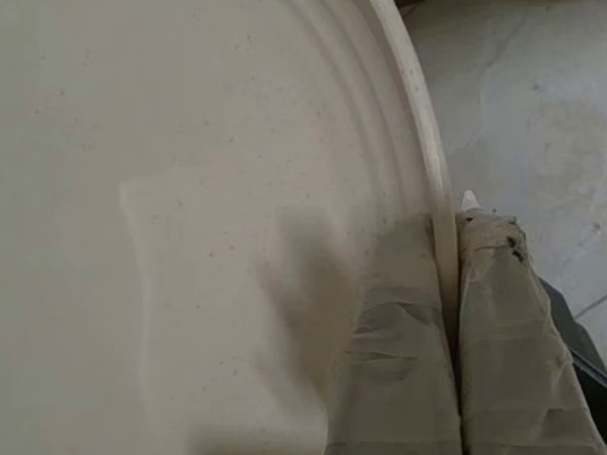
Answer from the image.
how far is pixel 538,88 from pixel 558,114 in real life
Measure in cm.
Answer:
3.1 cm
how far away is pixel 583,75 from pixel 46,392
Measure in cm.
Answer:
58.0 cm
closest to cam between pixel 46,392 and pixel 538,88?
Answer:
pixel 46,392
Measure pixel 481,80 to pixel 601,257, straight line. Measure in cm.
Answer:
20.4 cm
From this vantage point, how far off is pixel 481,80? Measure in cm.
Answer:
69.4 cm
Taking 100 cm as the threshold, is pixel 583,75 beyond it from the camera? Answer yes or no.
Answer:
no
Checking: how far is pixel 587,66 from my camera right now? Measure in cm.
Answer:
64.5 cm
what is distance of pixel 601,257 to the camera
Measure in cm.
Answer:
64.5 cm
